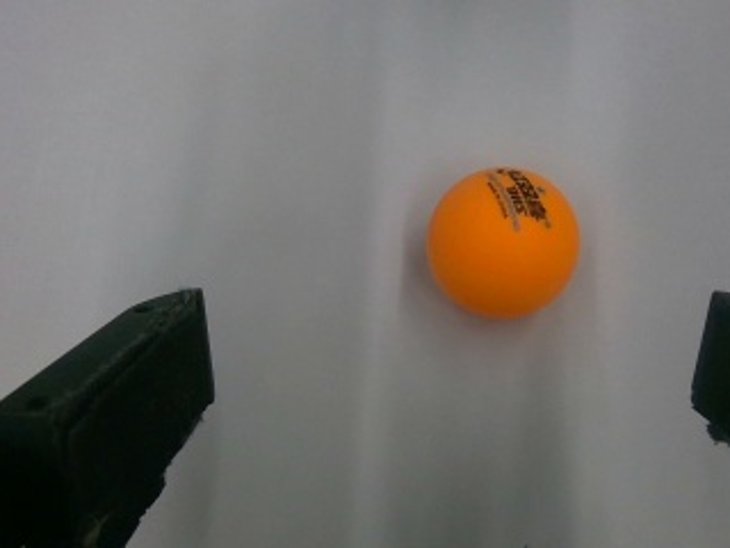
(1) Depth estimate for the ball at x=505, y=243, please. In cm, please. A rough figure will do. Format: JSON
Solution: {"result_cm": 12}
(2) To grasp the ball at x=505, y=243, what opening width is needed (cm)? A rough figure will do. Format: JSON
Solution: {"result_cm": 4}
